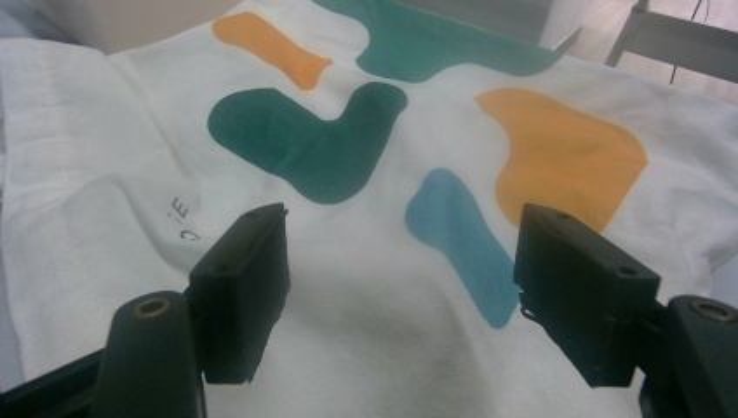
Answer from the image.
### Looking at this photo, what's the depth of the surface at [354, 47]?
about 293 mm

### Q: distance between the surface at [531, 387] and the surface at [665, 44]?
about 1679 mm

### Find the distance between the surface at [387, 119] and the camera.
about 199 mm

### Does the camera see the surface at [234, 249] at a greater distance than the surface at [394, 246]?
no

